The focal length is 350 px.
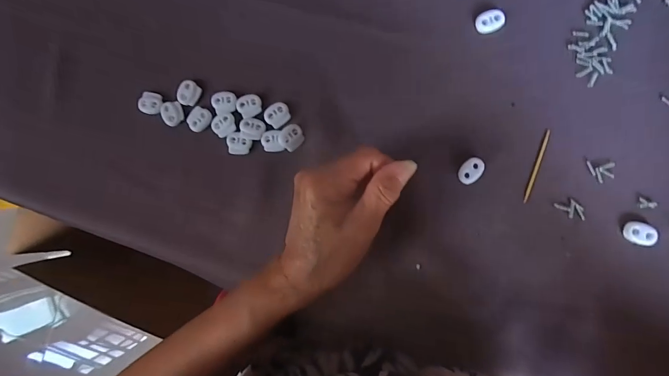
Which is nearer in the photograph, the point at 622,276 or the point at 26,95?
the point at 622,276

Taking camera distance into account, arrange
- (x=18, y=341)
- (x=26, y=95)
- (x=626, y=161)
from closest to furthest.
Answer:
(x=626, y=161) < (x=26, y=95) < (x=18, y=341)

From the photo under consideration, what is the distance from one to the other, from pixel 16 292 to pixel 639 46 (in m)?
2.91

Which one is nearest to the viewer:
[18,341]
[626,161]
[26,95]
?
[626,161]

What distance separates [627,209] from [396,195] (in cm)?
19.3

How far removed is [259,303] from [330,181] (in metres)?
0.11

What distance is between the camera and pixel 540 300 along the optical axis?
0.931 ft

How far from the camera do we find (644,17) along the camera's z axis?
279 millimetres

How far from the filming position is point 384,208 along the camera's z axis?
23.6 cm

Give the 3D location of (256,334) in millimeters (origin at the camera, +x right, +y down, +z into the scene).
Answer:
(-57, 108, 261)

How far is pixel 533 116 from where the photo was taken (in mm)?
289

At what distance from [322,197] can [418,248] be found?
0.11 m

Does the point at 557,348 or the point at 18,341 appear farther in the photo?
the point at 18,341

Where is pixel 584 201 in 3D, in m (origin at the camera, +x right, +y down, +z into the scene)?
(0.198, 0.010, 0.281)

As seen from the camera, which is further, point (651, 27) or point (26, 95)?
point (26, 95)

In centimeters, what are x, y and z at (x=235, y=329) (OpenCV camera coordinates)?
(-7.4, 10.6, 26.6)

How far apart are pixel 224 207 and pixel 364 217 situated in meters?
0.14

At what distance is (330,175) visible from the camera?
238mm

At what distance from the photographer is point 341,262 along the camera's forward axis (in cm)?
24.5

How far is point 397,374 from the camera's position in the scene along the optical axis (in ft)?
0.95

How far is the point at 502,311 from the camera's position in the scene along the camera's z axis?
286 millimetres

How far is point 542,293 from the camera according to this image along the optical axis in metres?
0.28

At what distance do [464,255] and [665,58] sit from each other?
0.22 metres
